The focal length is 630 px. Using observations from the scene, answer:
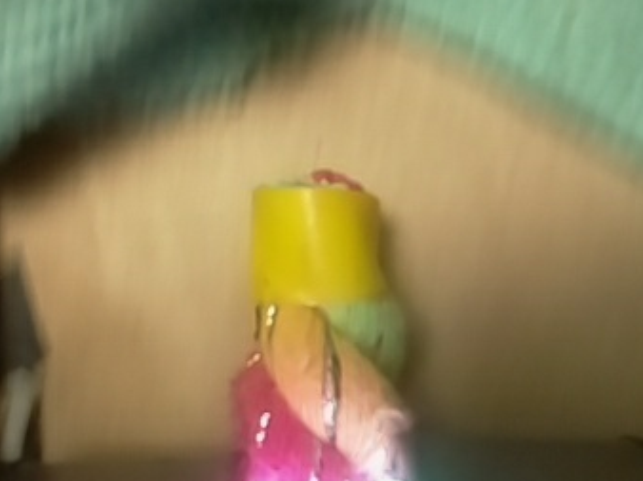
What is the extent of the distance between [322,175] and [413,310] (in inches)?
0.64

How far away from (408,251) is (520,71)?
0.020 meters

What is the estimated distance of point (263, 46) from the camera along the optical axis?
0.065m

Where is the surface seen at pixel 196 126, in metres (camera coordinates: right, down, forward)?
(-0.013, -0.012, 0.066)

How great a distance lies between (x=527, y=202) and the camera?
0.061 meters

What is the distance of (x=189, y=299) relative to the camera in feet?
0.217

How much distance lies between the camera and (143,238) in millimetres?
67

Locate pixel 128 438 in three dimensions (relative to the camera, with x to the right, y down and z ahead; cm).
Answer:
(-2.1, 2.2, 6.8)

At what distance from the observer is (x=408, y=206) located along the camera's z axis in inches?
2.48

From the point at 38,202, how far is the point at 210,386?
0.028 meters

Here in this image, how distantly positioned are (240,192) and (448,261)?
0.022 meters

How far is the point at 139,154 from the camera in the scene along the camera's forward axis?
0.220 feet

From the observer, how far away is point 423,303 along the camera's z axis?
0.206ft

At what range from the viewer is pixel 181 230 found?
0.066 metres

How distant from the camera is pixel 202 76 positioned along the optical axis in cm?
6.6

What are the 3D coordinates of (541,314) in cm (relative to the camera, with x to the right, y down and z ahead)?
(2.1, 0.7, 6.1)
